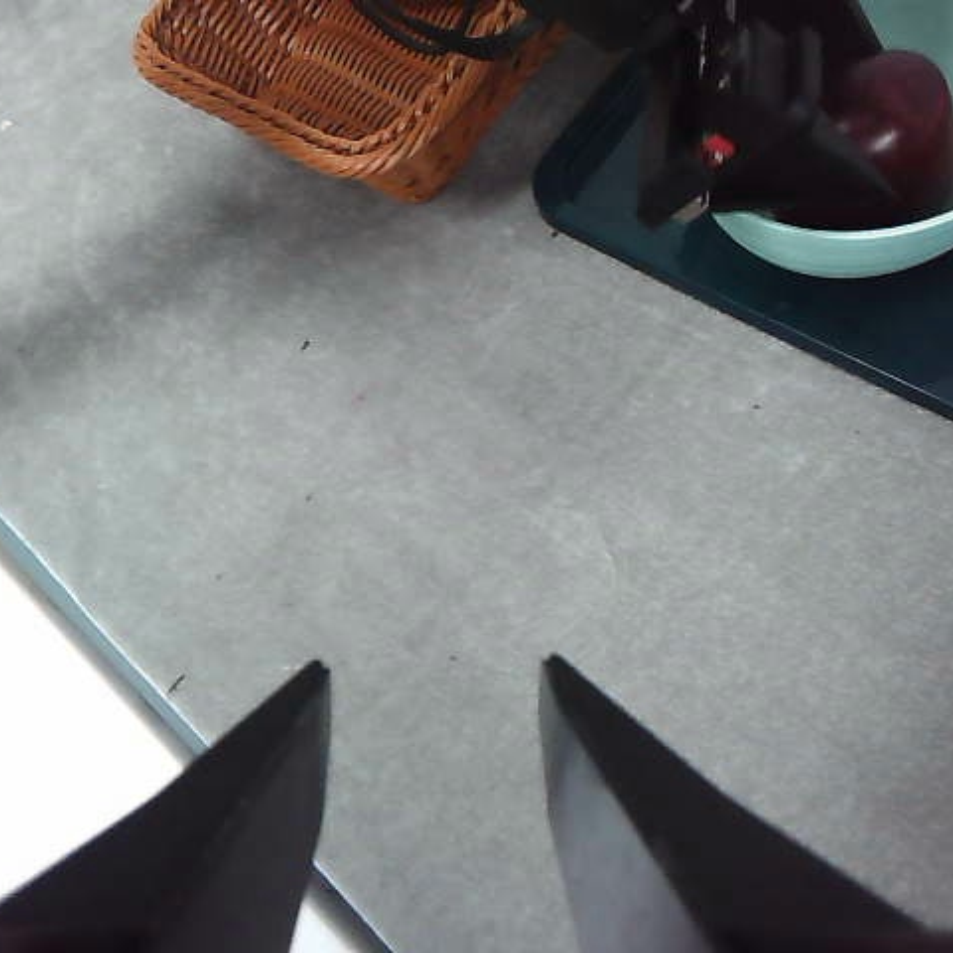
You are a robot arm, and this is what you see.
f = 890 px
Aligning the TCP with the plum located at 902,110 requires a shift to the right.
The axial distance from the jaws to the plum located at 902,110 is 20.1 cm.
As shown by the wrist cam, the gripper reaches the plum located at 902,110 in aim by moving up.
